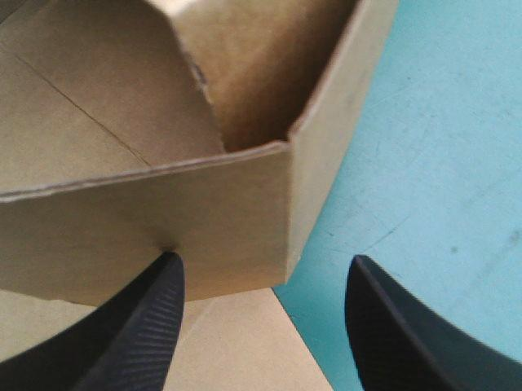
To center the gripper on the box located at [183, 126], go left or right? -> left
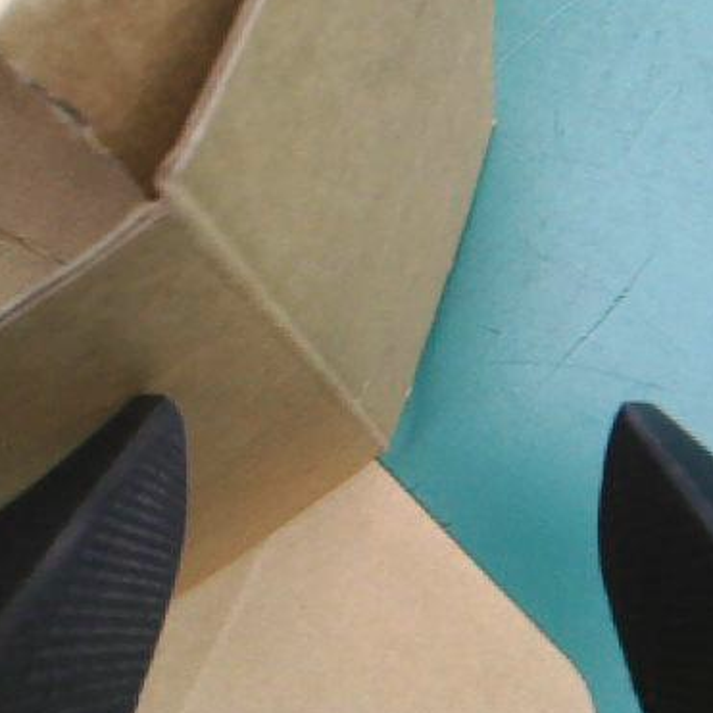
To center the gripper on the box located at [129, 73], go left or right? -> left
